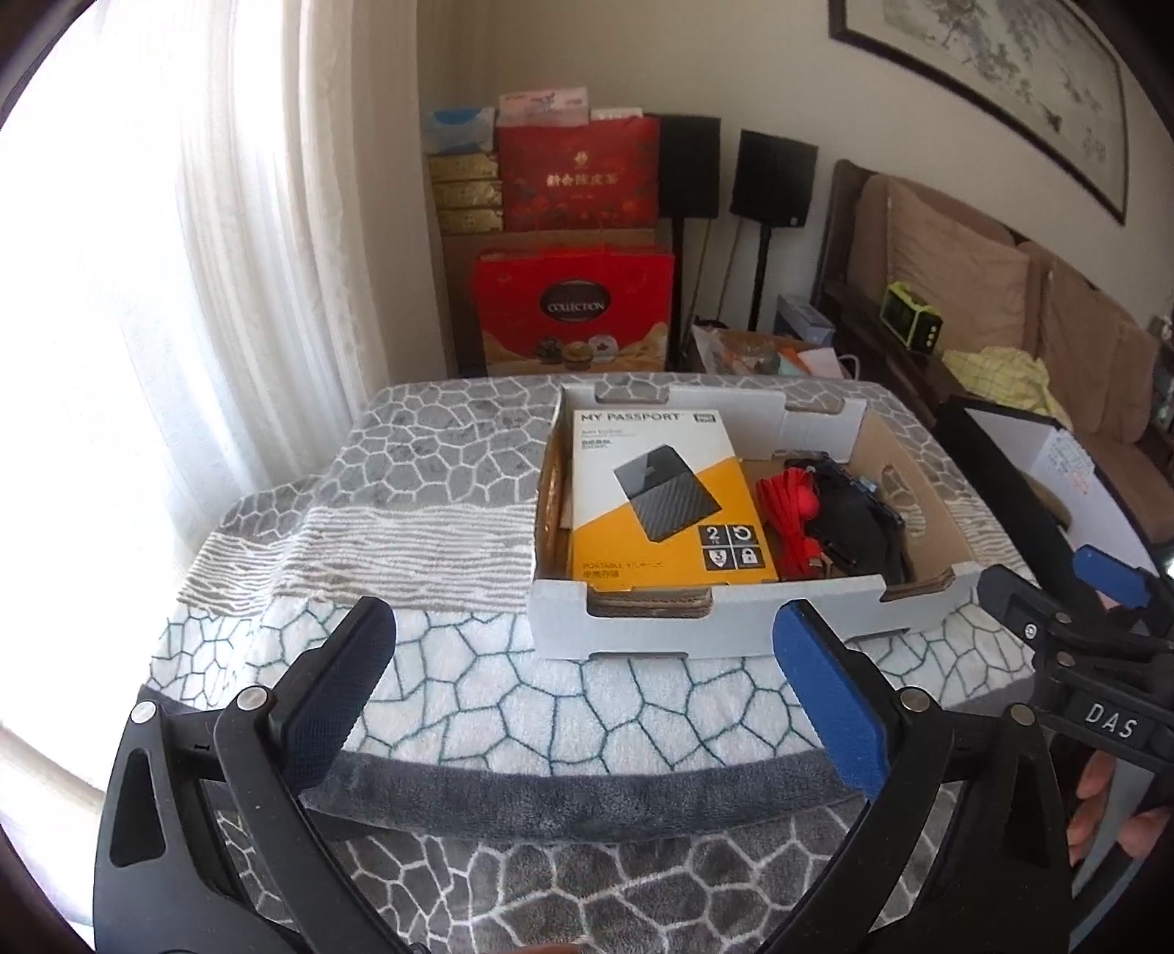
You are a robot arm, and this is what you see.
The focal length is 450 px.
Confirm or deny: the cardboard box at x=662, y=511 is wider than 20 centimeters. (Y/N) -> N
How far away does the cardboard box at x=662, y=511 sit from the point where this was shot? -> In camera coordinates, the cardboard box at x=662, y=511 has a depth of 23.7 centimeters.
